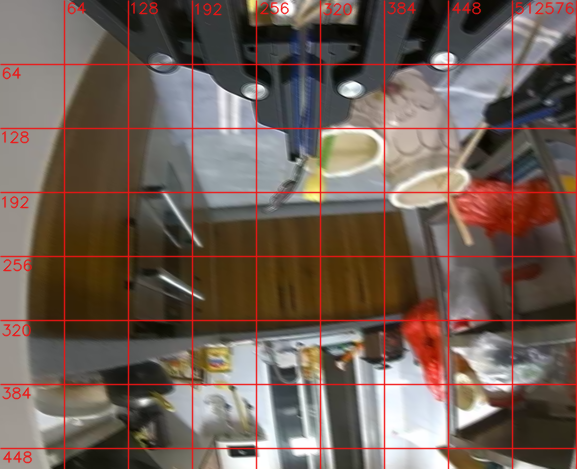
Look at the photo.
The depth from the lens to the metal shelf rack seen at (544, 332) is 44 cm.
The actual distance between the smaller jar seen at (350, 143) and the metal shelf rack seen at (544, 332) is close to 60 cm.
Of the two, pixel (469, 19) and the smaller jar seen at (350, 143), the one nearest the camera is pixel (469, 19).
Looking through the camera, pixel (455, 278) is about 112 cm away.
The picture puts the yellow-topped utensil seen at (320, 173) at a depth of 28 cm.
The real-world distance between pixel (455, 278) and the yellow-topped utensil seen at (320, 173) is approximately 111 cm.
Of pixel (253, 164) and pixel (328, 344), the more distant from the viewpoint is pixel (328, 344).
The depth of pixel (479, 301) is 94 cm.
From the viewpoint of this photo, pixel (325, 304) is 162 cm away.
